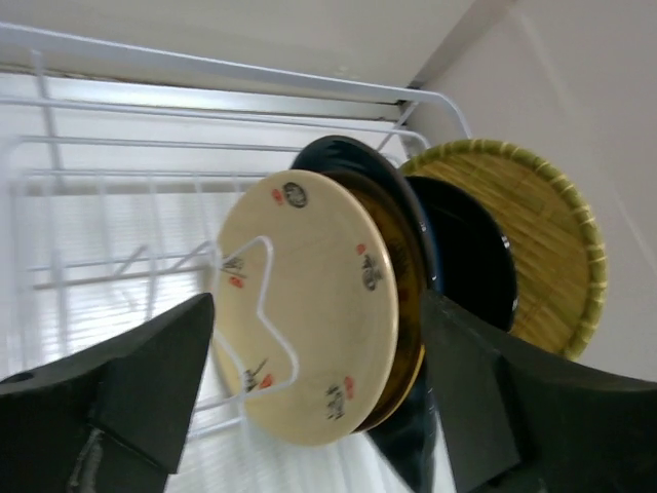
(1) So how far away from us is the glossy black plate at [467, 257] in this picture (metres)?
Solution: 0.243 m
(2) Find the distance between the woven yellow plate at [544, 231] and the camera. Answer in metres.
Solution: 0.241 m
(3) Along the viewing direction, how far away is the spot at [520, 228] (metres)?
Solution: 0.253 m
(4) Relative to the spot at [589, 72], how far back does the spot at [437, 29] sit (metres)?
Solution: 0.073 m
